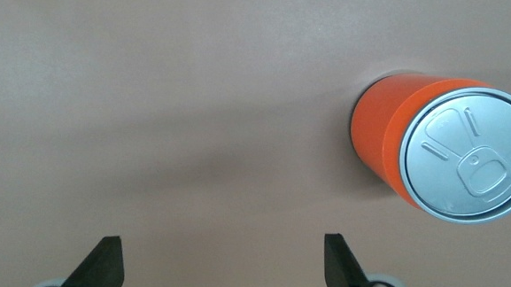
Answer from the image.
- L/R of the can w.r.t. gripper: right
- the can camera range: 40.0cm
